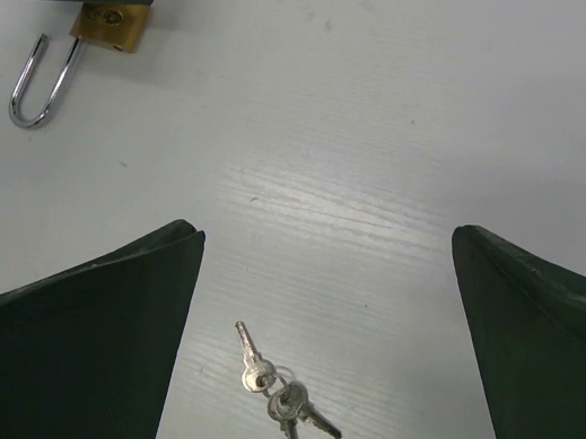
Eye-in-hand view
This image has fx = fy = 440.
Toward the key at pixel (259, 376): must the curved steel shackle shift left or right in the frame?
right

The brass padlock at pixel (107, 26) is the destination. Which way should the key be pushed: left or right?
left

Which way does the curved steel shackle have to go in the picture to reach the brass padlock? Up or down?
up

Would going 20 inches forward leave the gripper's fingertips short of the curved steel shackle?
no

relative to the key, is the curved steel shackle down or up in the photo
up

